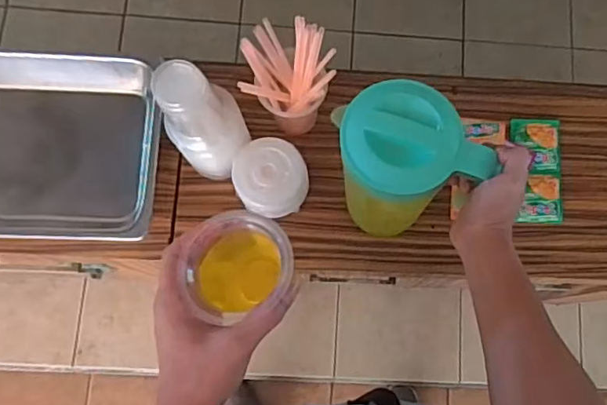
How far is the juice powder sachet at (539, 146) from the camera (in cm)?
81.9
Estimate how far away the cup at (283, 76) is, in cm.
72.1
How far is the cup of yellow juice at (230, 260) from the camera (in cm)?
47.4
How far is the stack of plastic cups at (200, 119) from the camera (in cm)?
68.4
